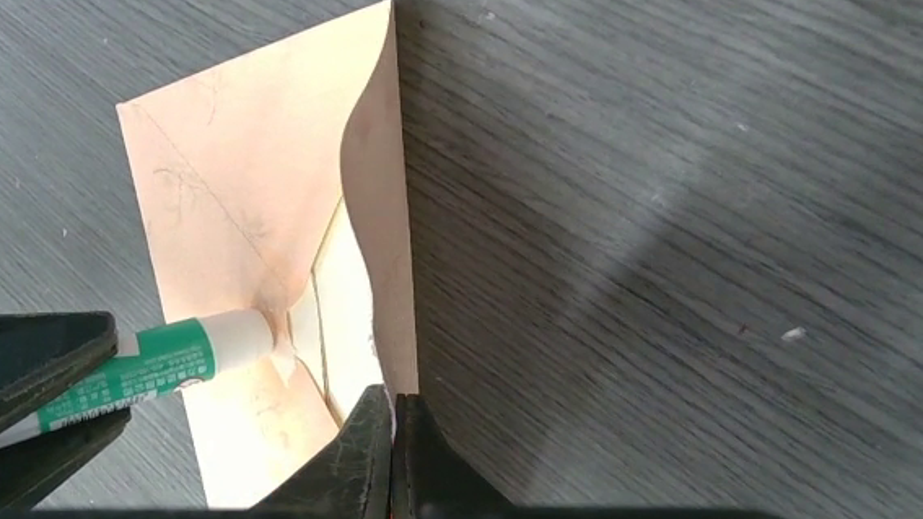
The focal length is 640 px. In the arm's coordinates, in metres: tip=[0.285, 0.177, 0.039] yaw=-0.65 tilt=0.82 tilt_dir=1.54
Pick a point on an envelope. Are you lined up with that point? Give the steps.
Envelope: at (266, 158)
Where the gripper would land, going straight down: (445, 381)
Error right in the image ≈ -0.058 m
Error up in the image ≈ 0.058 m
Image right, in the arm's axes = (cos(yaw), sin(yaw)) = (cos(-0.65), sin(-0.65)) = (0.796, -0.605)
Image up, in the arm's axes = (-sin(yaw), cos(yaw)) = (0.605, 0.796)
Move = error right · image right + error up · image up = -0.058 · (0.796, -0.605) + 0.058 · (0.605, 0.796) = (-0.011, 0.081) m
Goal = tip + move = (0.285, 0.177) + (-0.011, 0.081) = (0.274, 0.258) m
Distance to move = √((-0.011)² + 0.081²) = 0.082 m
Lined up (within 0.02 m)? 0.082 ≥ 0.02, so no
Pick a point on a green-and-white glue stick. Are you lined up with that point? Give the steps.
Green-and-white glue stick: at (158, 361)
Where the gripper would land, going straight down: (445, 381)
Error right in the image ≈ -0.069 m
Error up in the image ≈ 0.003 m
Image right, in the arm's axes = (cos(yaw), sin(yaw)) = (cos(-0.65), sin(-0.65)) = (0.796, -0.605)
Image up, in the arm's axes = (-sin(yaw), cos(yaw)) = (0.605, 0.796)
Move = error right · image right + error up · image up = -0.069 · (0.796, -0.605) + 0.003 · (0.605, 0.796) = (-0.053, 0.044) m
Goal = tip + move = (0.285, 0.177) + (-0.053, 0.044) = (0.232, 0.221) m
Distance to move = √((-0.053)² + 0.044²) = 0.069 m
Lined up (within 0.02 m)? 0.069 ≥ 0.02, so no
